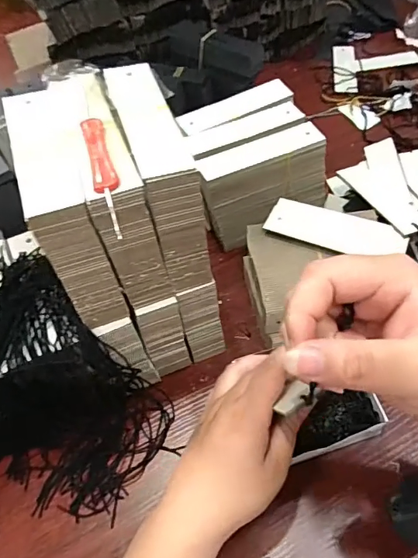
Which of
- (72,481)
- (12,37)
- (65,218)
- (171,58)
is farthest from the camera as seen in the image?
(12,37)

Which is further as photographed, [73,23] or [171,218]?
[73,23]

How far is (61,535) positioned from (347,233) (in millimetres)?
356

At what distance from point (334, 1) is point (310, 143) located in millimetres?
542

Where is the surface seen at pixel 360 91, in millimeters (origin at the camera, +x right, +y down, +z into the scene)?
(229, -278, 677)

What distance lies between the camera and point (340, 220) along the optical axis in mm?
432

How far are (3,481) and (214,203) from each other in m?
0.312

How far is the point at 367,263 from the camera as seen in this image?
0.628 ft

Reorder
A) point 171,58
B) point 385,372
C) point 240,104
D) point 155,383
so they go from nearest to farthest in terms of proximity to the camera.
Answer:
point 385,372 < point 155,383 < point 240,104 < point 171,58

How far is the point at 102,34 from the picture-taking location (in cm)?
62.2

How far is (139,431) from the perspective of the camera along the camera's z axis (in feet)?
1.281

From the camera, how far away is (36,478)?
37.6cm

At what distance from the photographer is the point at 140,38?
643 millimetres

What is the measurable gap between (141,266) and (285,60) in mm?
570

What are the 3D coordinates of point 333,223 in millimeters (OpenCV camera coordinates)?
(122, -53, 430)

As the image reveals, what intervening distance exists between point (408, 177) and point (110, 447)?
0.402 m

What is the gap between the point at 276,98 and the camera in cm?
49.8

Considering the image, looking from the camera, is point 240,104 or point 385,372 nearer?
point 385,372

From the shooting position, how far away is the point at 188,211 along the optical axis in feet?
0.963

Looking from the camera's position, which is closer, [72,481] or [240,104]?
[72,481]

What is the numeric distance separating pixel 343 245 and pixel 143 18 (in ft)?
1.426

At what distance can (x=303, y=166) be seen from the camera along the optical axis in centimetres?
46.0

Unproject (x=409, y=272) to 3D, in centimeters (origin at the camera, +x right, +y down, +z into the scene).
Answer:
(8.8, -0.3, 19.0)
